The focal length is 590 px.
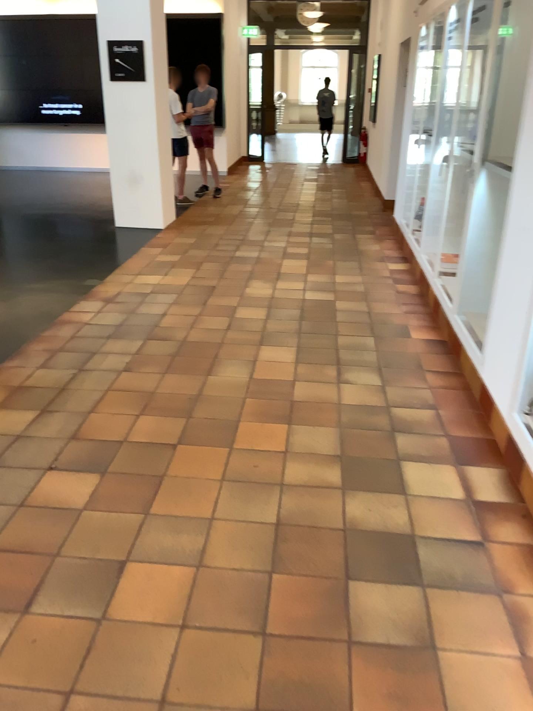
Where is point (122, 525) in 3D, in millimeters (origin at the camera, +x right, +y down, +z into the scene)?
(-538, 665, 2223)

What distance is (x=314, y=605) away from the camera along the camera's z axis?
189 centimetres

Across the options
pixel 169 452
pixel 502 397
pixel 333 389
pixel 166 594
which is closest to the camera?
pixel 166 594

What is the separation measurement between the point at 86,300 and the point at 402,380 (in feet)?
8.46

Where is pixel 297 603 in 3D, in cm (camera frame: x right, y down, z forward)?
(10, 82, 190)

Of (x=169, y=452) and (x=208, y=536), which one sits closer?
(x=208, y=536)

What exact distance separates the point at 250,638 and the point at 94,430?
139 centimetres

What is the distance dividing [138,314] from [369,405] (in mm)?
1970

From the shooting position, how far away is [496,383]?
2.93 metres

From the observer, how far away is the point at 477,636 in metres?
1.79

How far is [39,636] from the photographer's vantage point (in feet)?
5.80

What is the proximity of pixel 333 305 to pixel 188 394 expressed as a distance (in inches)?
68.1

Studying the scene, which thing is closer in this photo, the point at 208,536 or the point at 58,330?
the point at 208,536

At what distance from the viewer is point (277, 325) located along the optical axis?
13.6 feet

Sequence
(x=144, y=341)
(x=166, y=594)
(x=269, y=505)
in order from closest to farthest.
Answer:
1. (x=166, y=594)
2. (x=269, y=505)
3. (x=144, y=341)

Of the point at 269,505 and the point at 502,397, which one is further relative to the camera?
the point at 502,397

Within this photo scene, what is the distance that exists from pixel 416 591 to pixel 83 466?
1.45m

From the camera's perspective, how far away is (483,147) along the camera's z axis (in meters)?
3.69

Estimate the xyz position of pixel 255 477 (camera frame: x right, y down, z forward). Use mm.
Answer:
(-42, 553, 2518)

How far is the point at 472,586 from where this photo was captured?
1981mm

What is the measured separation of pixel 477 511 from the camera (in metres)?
2.34

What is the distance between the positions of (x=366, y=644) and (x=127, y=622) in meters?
0.73

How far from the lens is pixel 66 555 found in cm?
207
